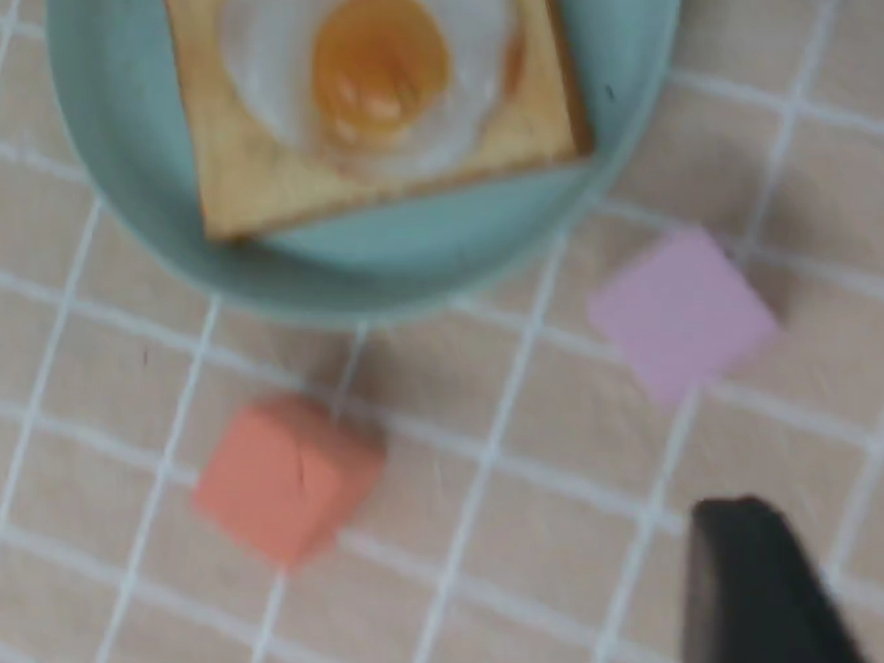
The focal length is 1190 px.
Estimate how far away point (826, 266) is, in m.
0.313
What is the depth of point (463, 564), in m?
0.345
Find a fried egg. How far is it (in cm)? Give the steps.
Position in the image: (366, 27)
Opposite edges: (232, 77), (518, 38)
Size in pixels = √((518 − 232)² + (77 − 38)²) = 289 px
Actual size ≈ 8.3 cm
Distance = focal length × actual size ÷ size in pixels = 1190 × 8.3 ÷ 289 = 34.2 cm
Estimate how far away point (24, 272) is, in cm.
38.8
